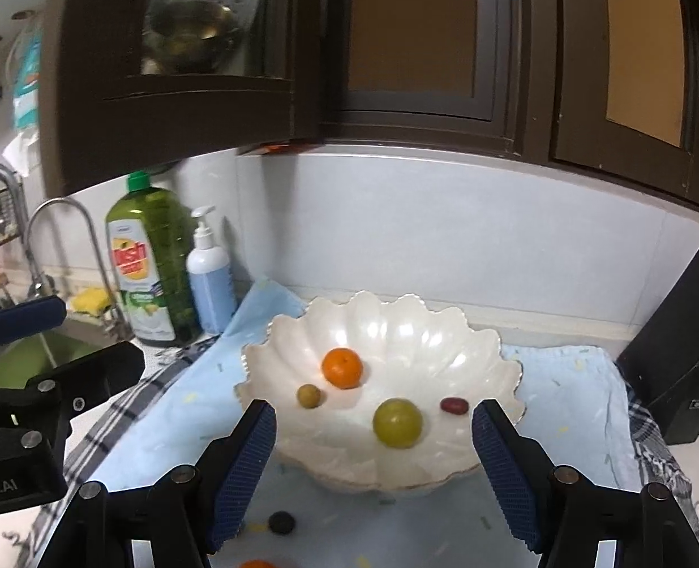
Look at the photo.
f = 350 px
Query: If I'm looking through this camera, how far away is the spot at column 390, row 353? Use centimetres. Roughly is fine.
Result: 43cm
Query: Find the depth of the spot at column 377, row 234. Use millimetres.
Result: 442mm
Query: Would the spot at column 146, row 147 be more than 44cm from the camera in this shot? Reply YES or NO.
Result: NO
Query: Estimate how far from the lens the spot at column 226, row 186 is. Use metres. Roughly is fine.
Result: 0.45m
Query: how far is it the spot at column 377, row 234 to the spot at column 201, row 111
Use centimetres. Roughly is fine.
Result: 26cm
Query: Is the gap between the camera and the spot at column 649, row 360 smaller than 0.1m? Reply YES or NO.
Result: NO
